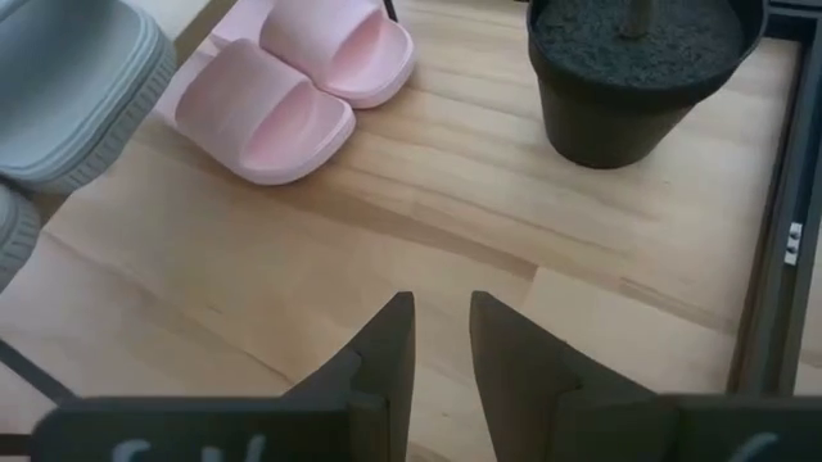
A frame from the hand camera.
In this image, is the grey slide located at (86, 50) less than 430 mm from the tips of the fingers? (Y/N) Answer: Y
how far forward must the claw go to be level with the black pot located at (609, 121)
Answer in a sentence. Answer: Looking down the gripper's axis, the fingertips are behind the black pot located at (609, 121) by 6.0 in.
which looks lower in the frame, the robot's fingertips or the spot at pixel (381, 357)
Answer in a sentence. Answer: The spot at pixel (381, 357) is lower in the frame.
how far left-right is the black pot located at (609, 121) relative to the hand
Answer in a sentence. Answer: The left/right gap between the gripper fingers and the black pot located at (609, 121) measures 4.2 in right.
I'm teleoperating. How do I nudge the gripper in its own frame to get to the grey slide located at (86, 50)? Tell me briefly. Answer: It's 5.8 in left, 2.6 in up and 3.8 in forward.
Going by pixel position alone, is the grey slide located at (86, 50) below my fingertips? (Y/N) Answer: N.
